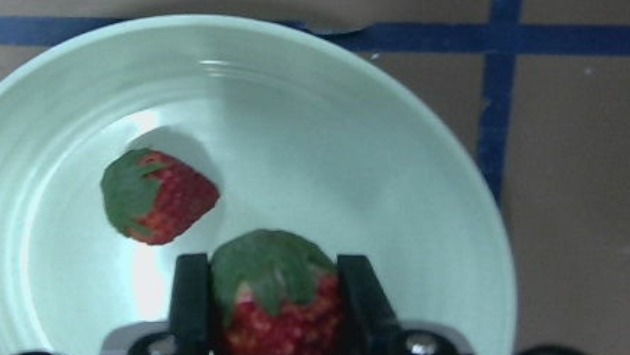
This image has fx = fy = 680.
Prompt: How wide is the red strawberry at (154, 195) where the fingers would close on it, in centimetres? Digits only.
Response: 3.0

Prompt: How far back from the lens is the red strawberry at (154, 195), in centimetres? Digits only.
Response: 20.4

